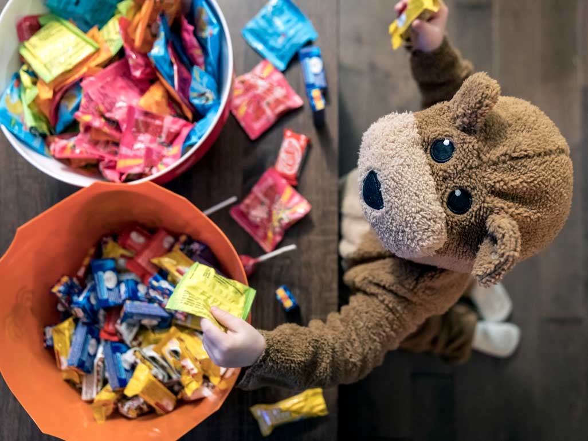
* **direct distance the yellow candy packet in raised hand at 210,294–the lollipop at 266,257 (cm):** 15
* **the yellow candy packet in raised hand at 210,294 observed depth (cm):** 72
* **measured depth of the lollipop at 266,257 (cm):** 86
